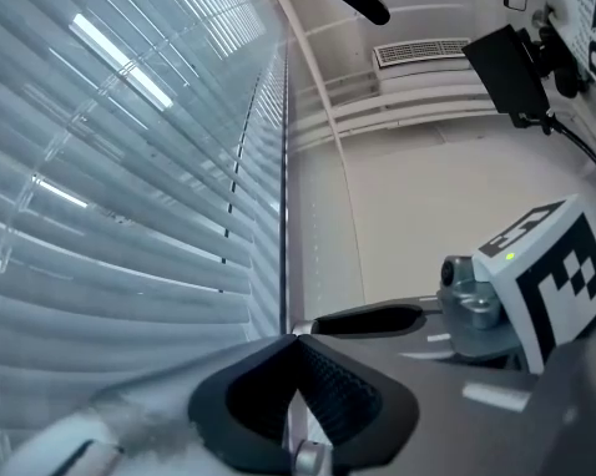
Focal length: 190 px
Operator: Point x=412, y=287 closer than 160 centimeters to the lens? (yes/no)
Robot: yes
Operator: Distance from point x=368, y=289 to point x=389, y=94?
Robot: 168 centimeters
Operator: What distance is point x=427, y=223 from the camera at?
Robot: 141 centimeters
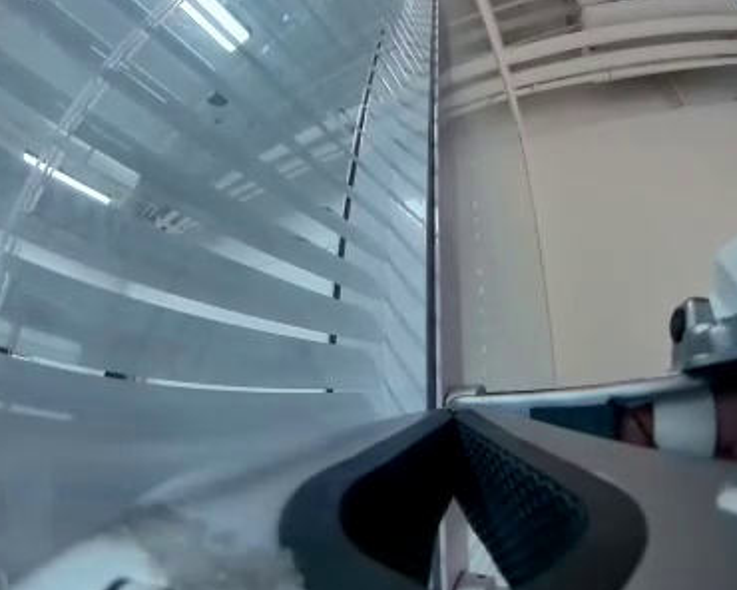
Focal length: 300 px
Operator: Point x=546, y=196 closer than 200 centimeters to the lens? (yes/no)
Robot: yes
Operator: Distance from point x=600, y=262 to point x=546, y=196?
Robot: 51 centimeters
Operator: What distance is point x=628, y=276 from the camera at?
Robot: 111 centimeters
